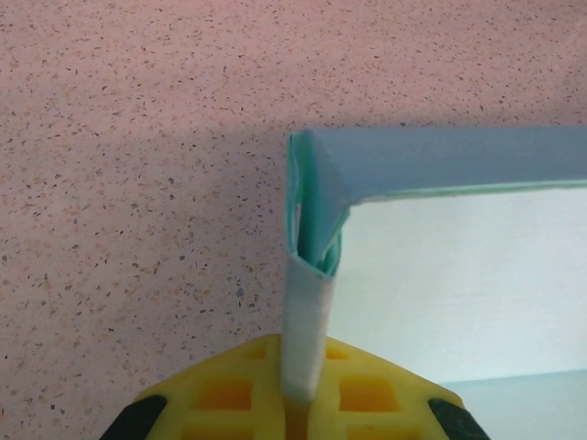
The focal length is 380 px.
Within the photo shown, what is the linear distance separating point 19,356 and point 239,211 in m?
0.135

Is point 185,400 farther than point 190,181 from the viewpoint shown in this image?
No

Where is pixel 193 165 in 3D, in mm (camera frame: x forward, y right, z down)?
(246, -65, -36)

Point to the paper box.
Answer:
(315, 237)

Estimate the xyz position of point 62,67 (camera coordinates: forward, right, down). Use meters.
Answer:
(0.268, -0.166, -0.109)

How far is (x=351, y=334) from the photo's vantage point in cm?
11.8

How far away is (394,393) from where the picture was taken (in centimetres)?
6.5

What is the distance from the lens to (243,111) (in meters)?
0.270

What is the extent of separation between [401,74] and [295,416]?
29.4 cm

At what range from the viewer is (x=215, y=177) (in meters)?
0.244

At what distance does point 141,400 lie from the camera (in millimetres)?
62

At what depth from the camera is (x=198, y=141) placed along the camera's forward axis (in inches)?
10.00

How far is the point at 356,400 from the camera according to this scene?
0.071 metres

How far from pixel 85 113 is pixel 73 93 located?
20 mm

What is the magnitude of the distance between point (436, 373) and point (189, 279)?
5.34 inches

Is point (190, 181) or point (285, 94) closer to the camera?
point (190, 181)

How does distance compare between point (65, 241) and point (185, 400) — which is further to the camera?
point (65, 241)

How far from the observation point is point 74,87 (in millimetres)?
261
